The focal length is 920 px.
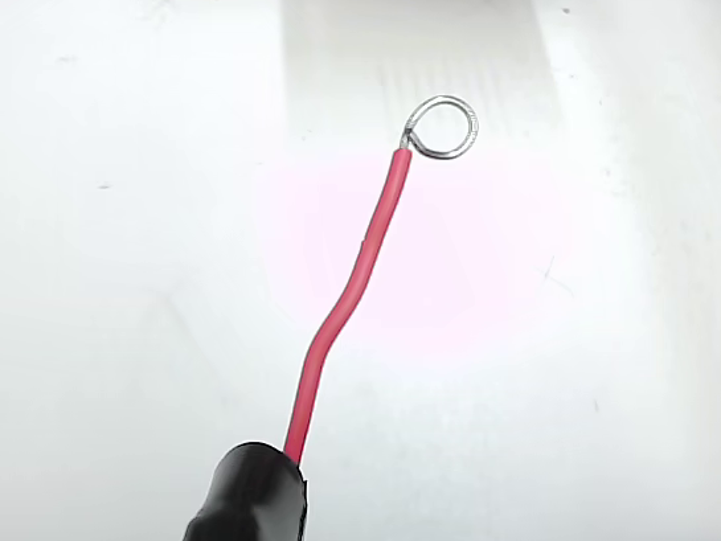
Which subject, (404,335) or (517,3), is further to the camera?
(517,3)

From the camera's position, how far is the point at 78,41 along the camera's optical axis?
11.51 inches

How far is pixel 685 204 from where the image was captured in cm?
27.6

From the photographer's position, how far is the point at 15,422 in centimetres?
23.2

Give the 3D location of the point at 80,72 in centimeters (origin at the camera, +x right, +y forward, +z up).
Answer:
(-9.4, 28.6, 6.7)

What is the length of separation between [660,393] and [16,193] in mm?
202

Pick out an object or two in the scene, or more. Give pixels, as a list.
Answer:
- red wire (347, 298)

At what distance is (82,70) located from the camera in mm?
286

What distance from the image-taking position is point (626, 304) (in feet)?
0.847

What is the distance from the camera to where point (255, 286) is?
0.254 meters

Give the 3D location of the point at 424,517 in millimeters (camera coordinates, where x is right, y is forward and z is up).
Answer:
(16, 228, -64)

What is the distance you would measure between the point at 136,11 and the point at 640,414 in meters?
0.213

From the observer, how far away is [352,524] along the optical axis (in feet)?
0.743

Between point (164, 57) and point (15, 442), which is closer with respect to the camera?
point (15, 442)

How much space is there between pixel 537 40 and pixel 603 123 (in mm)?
39

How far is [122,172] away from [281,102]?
0.055 m

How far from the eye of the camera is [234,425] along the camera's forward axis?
23.6cm
